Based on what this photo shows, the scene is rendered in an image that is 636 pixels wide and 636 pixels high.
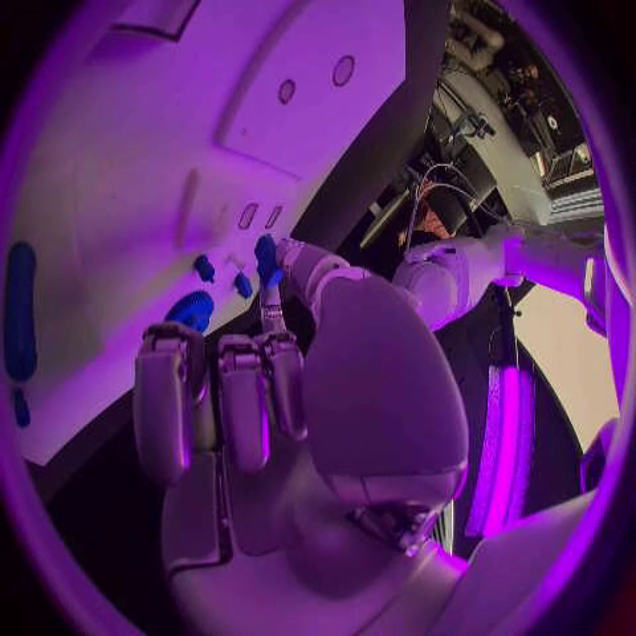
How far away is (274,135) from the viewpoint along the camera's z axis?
0.10 meters

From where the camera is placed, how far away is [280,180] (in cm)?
13.9

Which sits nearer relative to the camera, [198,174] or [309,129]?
[198,174]

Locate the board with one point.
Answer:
(131, 133)

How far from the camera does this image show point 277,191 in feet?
0.48

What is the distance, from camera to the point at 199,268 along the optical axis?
135 mm

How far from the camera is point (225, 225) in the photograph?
0.12 metres

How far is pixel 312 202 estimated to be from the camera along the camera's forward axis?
22.3 cm

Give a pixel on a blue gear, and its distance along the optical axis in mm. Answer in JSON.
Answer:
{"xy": [190, 309], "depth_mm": 151}

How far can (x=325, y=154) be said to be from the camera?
0.15 metres

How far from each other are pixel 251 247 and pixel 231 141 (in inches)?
4.28

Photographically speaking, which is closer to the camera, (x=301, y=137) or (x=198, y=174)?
(x=198, y=174)

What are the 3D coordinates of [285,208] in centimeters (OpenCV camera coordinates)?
(-3.0, -9.5, 17.9)

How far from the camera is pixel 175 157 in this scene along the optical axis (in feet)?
0.20

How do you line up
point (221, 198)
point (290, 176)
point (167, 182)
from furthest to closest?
1. point (290, 176)
2. point (221, 198)
3. point (167, 182)

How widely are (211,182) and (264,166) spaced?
0.04 metres

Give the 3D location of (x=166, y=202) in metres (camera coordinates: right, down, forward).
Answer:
(-0.083, -0.053, 0.072)
